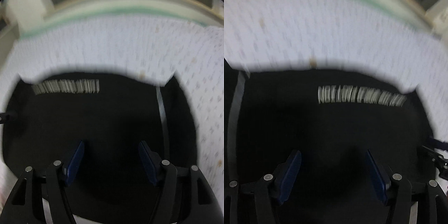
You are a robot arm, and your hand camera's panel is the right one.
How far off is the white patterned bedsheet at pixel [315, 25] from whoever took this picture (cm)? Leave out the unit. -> 33.0
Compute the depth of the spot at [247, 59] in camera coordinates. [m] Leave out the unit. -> 0.218
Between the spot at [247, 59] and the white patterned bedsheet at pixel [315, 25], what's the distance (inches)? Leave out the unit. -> 9.0
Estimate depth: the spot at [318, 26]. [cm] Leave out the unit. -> 33.1
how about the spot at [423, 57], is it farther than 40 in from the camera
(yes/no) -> No
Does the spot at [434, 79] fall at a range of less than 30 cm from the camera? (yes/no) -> No
